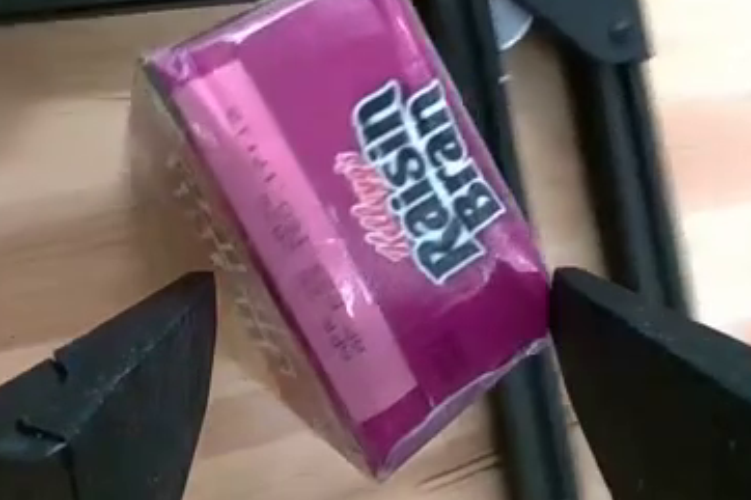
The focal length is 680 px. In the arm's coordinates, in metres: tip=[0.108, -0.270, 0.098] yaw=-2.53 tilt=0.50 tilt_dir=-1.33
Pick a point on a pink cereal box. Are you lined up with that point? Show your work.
Pink cereal box: pixel (355, 202)
Spot straight below the gripper: (391, 297)
Offset right in the picture ≈ -0.008 m
Offset up in the picture ≈ 0.014 m
Picture right, in the arm's axes = (cos(yaw), sin(yaw)) = (cos(-2.53), sin(-2.53)) = (-0.819, -0.574)
Picture up, in the arm's axes = (-sin(yaw), cos(yaw)) = (0.574, -0.819)
Move = offset right × picture right + offset up × picture up = -0.008 × (-0.819, -0.574) + 0.014 × (0.574, -0.819) = (0.015, -0.007) m
New position = tip + move = (0.108, -0.270) + (0.015, -0.007) = (0.123, -0.277) m
Length of the move = √(0.015² + (-0.007)²) = 0.017 m
Lined up (within 0.02 m)? 0.017 < 0.02, so yes
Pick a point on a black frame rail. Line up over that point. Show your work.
Black frame rail: pixel (621, 164)
Spot straight below the gripper: (391, 297)
Offset right in the picture ≈ 0.115 m
Offset up in the picture ≈ 0.039 m
Picture right, in the arm's axes = (cos(yaw), sin(yaw)) = (cos(-2.53), sin(-2.53)) = (-0.819, -0.574)
Picture up, in the arm's axes = (-sin(yaw), cos(yaw)) = (0.574, -0.819)
Move = offset right × picture right + offset up × picture up = 0.115 × (-0.819, -0.574) + 0.039 × (0.574, -0.819) = (-0.072, -0.098) m
New position = tip + move = (0.108, -0.270) + (-0.072, -0.098) = (0.036, -0.368) m
Length of the move = √((-0.072)² + (-0.098)²) = 0.122 m
Lined up before moving (within 0.02 m)? 0.122 ≥ 0.02, so no
